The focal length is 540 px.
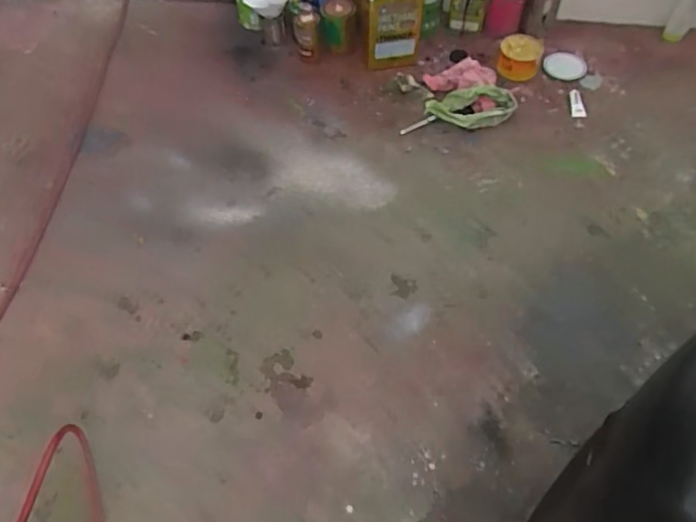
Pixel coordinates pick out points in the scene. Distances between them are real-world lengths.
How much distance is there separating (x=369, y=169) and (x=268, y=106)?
43.1cm

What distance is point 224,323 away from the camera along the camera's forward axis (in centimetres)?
118.2

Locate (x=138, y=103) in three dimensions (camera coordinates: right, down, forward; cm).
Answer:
(-68.6, -51.6, 177.4)

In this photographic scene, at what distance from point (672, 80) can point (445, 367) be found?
4.224ft

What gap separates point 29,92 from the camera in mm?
1791

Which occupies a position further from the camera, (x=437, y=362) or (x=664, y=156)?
(x=664, y=156)

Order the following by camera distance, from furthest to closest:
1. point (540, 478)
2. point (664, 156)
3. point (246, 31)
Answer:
point (246, 31) → point (664, 156) → point (540, 478)

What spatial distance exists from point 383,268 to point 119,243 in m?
0.648

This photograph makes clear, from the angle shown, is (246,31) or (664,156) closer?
(664,156)

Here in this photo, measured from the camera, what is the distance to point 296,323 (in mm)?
1191

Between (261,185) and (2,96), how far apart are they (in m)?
1.012

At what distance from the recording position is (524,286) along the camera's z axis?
1.253 m

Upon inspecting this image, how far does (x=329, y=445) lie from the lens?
1045 mm

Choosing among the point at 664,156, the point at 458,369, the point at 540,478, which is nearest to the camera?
the point at 540,478

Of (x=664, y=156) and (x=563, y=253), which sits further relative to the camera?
(x=664, y=156)

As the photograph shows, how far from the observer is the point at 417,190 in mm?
1402

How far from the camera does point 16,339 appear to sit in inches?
47.13

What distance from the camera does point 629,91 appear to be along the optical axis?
166.7 centimetres

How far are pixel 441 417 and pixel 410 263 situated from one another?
1.198 feet

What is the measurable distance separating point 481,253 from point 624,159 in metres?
0.553

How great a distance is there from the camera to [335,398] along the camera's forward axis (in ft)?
3.582

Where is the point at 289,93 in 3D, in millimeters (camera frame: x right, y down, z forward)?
(-183, -520, 1688)

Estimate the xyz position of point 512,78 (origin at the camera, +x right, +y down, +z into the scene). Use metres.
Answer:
(0.501, -0.556, 1.653)
